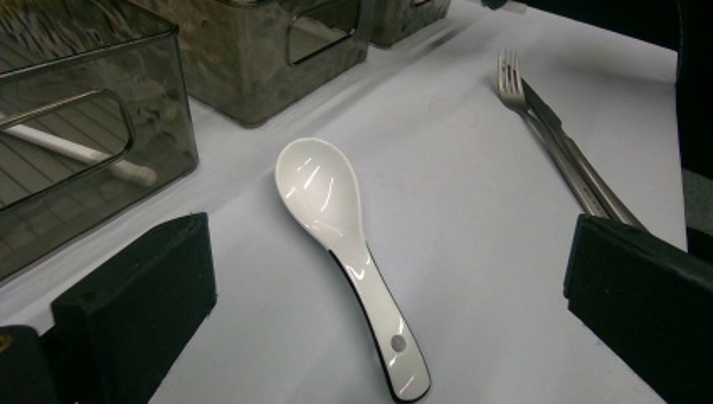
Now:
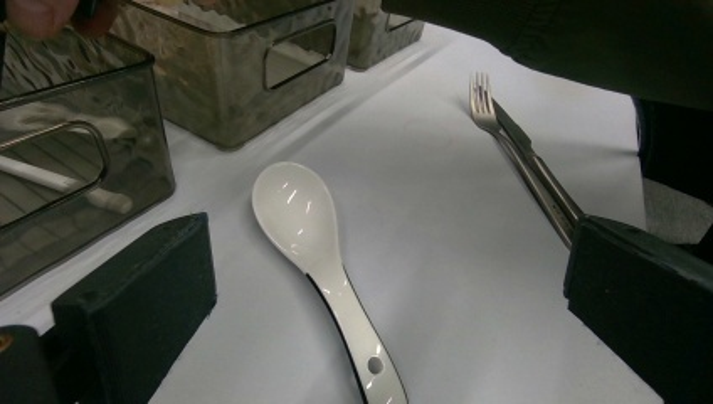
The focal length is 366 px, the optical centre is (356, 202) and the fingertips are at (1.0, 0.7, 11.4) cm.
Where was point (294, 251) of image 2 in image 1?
[317, 227]
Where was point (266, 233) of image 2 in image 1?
[289, 208]
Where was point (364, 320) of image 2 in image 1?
[387, 298]
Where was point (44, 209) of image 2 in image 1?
[70, 180]
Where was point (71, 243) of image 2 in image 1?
[98, 214]
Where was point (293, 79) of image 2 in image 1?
[316, 55]
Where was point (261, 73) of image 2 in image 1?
[284, 48]
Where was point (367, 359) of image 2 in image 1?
[390, 337]
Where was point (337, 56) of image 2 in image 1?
[360, 32]
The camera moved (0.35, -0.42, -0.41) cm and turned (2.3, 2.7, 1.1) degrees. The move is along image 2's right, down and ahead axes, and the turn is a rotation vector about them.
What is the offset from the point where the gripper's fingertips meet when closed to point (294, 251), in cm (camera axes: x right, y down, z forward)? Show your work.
Same point in image 1: (317, 227)
Lens distortion: small
Corrected for the turn = (317, 227) rotated by (-2.3, -2.7, -1.1) degrees = (300, 243)
Shift in y = 243 − 251 = -8 px, too small to triangulate
Estimated depth ≈ 18.7 cm
Right of the camera = (x − centre x) × depth / focal length = (294 − 356) × 18.7 / 366 = -3.2 cm
Down from the camera = (y − centre y) × depth / focal length = (251 − 202) × 18.7 / 366 = 2.5 cm
From the fingertips = (right, down, depth) − fingertips = (-3.2, 2.5, 18.7) − (1.0, 0.7, 11.4) = (-4.2, 1.8, 7.3) cm
If I closed now, would that point be between the fingertips? no
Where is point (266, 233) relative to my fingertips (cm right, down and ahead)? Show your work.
Same point in image 1: (289, 208)
Lens distortion: small
Corrected for the turn = (289, 208) rotated by (-2.3, -2.7, -1.1) degrees = (271, 224)
Shift in y = 224 − 233 = -9 px, too small to triangulate
Estimated depth ≈ 18.7 cm
Right of the camera = (x − centre x) × depth / focal length = (266 − 356) × 18.7 / 366 = -4.6 cm
Down from the camera = (y − centre y) × depth / focal length = (233 − 202) × 18.7 / 366 = 1.6 cm
From the fingertips = (right, down, depth) − fingertips = (-4.6, 1.6, 18.7) − (1.0, 0.7, 11.4) = (-5.6, 0.9, 7.3) cm
If I closed now, would that point be between the fingertips? no
